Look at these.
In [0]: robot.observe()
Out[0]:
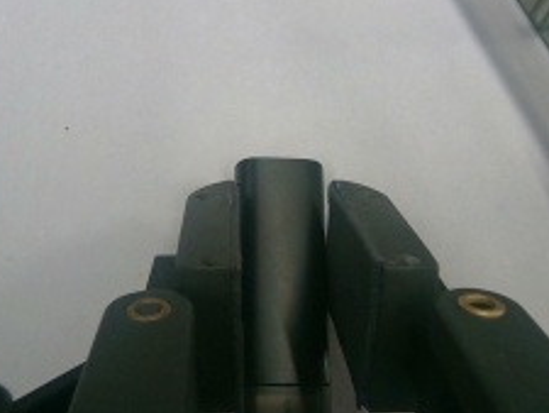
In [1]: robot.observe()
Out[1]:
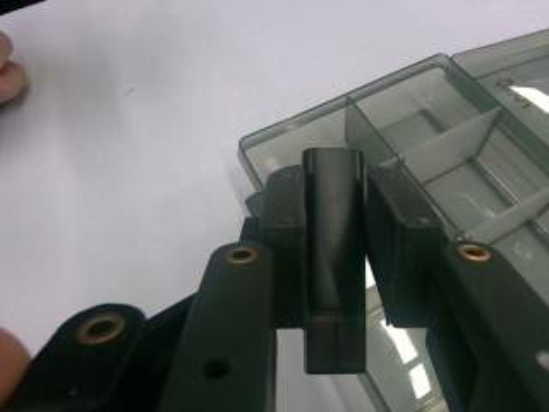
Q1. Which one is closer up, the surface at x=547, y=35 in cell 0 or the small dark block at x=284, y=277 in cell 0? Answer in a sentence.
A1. It looks like the small dark block at x=284, y=277 in cell 0 is nearer.

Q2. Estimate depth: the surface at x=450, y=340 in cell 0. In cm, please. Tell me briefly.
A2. Depth: 6.6 cm.

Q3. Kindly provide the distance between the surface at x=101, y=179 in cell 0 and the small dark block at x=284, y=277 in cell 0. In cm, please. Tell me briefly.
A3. 5.0 cm or so.

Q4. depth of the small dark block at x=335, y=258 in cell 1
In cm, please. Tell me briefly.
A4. About 9.1 cm from the camera.

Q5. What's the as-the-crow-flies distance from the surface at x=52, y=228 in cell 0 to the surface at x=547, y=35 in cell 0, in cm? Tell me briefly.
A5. Close to 12.3 cm.

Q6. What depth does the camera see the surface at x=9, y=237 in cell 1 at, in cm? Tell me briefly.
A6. About 23.2 cm.

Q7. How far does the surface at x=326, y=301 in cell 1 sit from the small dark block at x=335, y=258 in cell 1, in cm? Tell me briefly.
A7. About 1.1 cm, straight-line.

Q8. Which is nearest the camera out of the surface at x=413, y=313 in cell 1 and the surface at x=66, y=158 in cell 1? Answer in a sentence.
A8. I'd say the surface at x=413, y=313 in cell 1.

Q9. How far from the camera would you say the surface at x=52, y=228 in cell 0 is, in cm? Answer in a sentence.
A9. It's roughly 11.2 cm from the lens.

